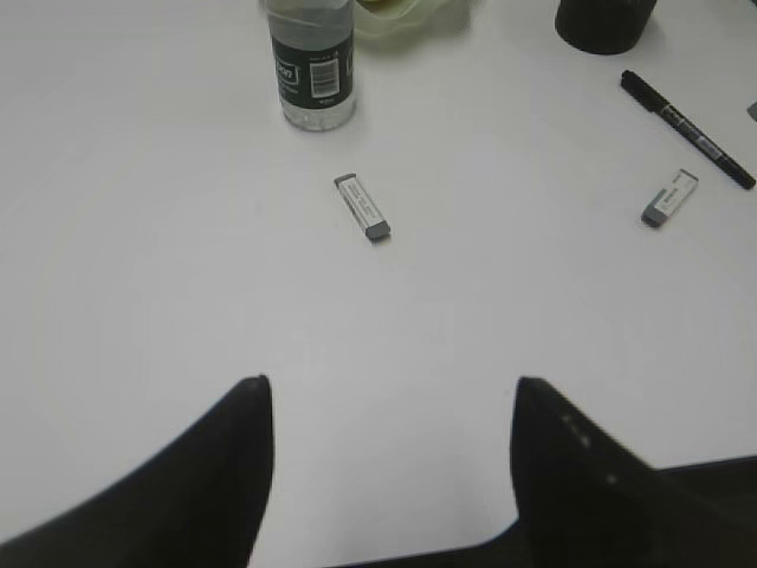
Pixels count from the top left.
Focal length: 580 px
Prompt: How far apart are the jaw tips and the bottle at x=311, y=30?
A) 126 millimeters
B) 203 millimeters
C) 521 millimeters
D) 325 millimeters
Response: D) 325 millimeters

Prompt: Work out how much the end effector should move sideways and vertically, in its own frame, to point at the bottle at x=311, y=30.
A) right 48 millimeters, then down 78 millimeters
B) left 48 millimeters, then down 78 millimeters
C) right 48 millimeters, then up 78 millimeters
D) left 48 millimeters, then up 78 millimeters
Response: D) left 48 millimeters, then up 78 millimeters

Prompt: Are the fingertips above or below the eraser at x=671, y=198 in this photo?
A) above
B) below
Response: B) below

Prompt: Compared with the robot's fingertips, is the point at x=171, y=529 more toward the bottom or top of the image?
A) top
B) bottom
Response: B) bottom

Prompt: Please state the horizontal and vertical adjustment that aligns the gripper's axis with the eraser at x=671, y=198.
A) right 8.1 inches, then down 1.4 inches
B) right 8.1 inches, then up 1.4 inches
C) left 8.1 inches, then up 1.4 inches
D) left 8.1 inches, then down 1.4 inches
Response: A) right 8.1 inches, then down 1.4 inches

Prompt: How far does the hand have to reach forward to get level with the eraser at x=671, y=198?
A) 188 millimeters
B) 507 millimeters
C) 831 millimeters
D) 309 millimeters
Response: D) 309 millimeters

